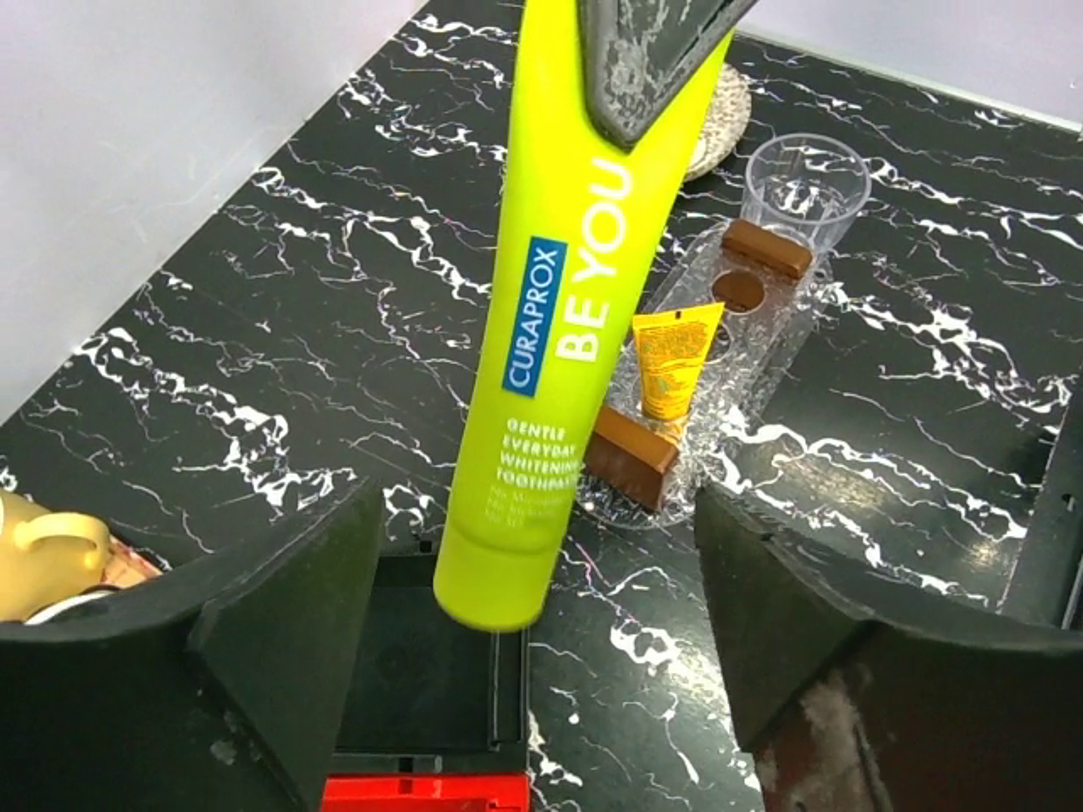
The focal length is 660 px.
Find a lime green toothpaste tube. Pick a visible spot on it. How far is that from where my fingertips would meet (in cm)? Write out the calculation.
Where the fingertips would meet: pixel (535, 498), depth ~ 14.9 cm
Lime green toothpaste tube: pixel (584, 210), depth ~ 12.9 cm
Ahead = object depth - fingertip depth = 12.9 - 14.9 = -2.0 cm
Right of the fingertips ~ 1.0 cm
Down from the fingertips ~ -5.9 cm
Straight-line distance = sqrt(ahead**2 + right**2 + down**2) = sqrt((-2.0)**2 + 1.0**2 + (-5.9)**2) = 6.3 cm
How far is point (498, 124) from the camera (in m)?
0.634
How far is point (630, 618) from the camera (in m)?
0.427
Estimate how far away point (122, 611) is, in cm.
7.4
